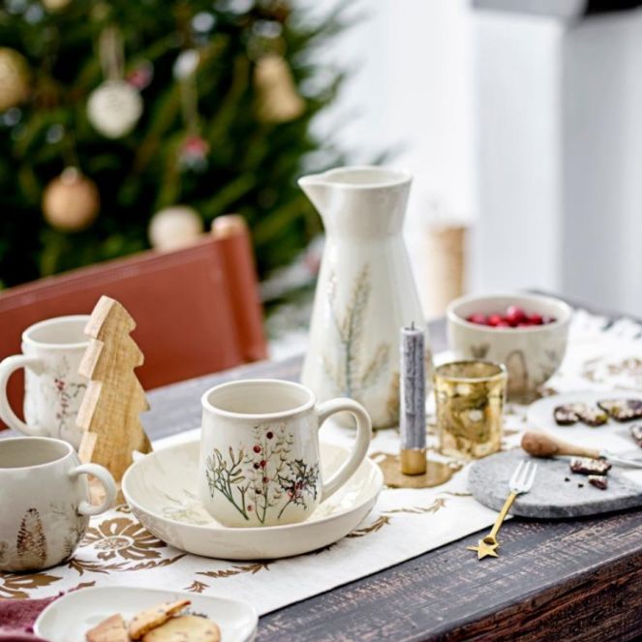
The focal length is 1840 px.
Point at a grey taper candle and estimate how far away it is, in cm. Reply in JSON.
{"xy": [412, 397], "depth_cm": 152.5}
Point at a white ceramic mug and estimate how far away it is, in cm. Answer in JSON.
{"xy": [268, 451], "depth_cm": 137.7}
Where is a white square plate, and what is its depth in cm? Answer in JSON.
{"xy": [133, 601], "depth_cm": 130.4}
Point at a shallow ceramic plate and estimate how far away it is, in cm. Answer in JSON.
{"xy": [208, 537], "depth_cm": 137.4}
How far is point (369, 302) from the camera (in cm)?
160.6
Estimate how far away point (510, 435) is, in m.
1.61
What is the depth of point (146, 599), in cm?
130.5
